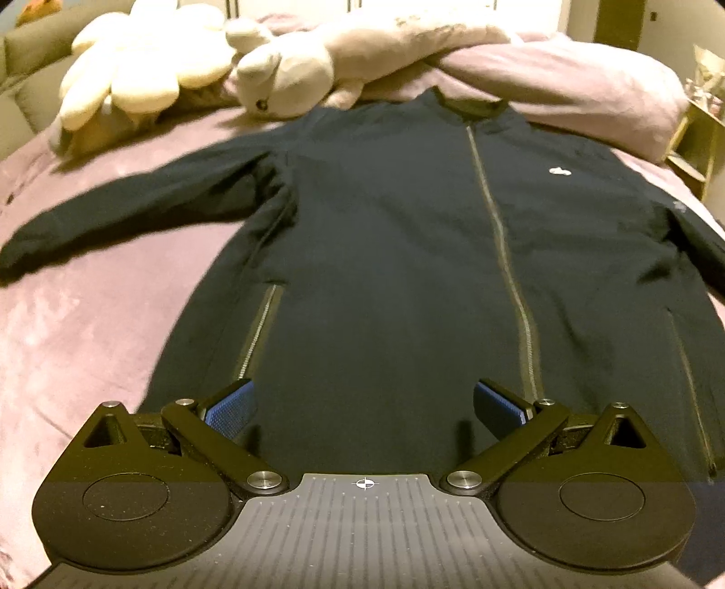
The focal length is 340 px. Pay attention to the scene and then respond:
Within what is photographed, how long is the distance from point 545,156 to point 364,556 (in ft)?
1.643

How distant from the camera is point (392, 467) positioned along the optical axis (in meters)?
0.160

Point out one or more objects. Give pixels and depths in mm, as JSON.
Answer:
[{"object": "pink bed cover", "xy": [91, 317], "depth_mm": 255}, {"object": "pink pillow", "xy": [566, 86], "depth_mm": 470}, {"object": "dark navy zip jacket", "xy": [385, 271], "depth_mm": 257}]

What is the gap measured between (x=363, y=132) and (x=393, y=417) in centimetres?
38.4

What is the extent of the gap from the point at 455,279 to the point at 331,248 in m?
0.102

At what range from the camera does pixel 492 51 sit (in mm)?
522

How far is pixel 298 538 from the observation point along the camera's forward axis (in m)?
0.046

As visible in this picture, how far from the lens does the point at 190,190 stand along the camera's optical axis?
0.335m

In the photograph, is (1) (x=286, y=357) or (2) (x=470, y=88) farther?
(2) (x=470, y=88)

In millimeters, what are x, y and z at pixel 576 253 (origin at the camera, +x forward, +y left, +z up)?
(266, -195, 40)

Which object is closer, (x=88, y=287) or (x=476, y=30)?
(x=88, y=287)

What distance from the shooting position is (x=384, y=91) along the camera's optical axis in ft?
1.916

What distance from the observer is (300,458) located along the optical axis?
16.3cm

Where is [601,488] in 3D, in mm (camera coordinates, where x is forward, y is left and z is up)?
(48, -48, -39)

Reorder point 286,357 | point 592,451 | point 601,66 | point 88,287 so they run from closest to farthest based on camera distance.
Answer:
point 592,451 < point 286,357 < point 88,287 < point 601,66

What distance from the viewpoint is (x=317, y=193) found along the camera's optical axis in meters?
0.331

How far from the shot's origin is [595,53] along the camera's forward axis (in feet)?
1.496

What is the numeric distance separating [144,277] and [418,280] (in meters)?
0.262
